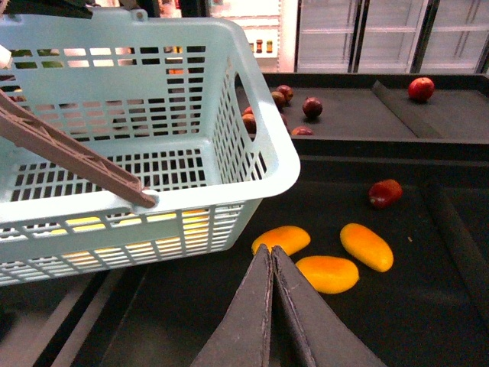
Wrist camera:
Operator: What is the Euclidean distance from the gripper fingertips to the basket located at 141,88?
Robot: It measures 39.8 centimeters.
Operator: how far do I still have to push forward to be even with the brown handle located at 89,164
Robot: That'd be 9.0 centimeters.
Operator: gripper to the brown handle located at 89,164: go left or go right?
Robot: left
